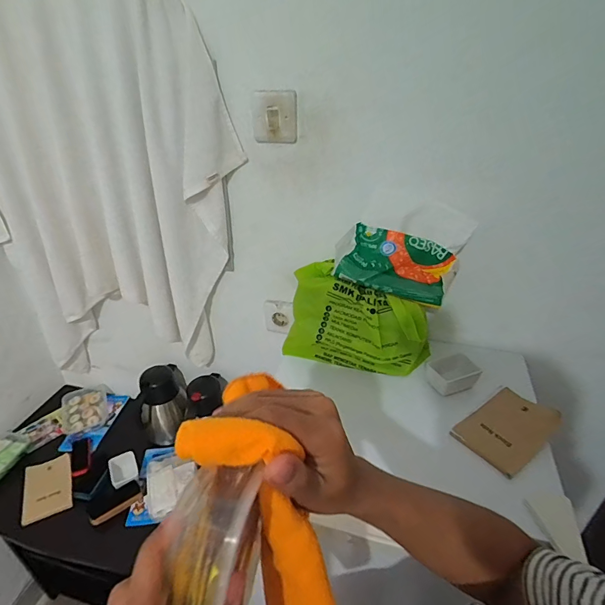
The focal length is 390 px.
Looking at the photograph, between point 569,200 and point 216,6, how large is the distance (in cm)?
58.5

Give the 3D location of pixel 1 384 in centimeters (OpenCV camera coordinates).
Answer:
(-81.8, 22.2, 107.1)

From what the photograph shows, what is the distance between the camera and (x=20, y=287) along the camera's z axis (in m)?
1.044

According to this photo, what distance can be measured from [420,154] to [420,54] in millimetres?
141

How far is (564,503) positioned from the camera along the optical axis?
0.537 metres

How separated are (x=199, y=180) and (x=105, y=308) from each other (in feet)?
1.708

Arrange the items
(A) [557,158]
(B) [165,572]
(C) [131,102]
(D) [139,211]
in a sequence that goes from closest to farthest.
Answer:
(B) [165,572]
(A) [557,158]
(C) [131,102]
(D) [139,211]

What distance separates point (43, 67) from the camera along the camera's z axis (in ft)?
2.393

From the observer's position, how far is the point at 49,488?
955mm

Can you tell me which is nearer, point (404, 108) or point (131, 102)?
point (404, 108)

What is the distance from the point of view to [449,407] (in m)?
0.710

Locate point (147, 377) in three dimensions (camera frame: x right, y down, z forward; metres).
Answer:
(-0.403, 0.195, 1.023)

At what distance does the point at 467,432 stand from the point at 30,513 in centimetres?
96.9

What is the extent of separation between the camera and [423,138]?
56.7 centimetres

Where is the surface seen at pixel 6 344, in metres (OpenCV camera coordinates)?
(-0.802, 0.114, 1.069)

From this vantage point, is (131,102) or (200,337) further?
(200,337)

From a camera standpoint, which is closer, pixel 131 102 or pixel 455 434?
pixel 455 434

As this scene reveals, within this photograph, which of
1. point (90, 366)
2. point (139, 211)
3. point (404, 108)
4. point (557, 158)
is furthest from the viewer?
point (90, 366)

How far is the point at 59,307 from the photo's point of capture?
1.008 metres

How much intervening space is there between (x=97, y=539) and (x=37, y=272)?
63.5 cm

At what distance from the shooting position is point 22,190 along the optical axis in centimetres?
85.0

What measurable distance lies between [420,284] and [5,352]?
109.5cm

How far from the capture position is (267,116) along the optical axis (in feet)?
2.246
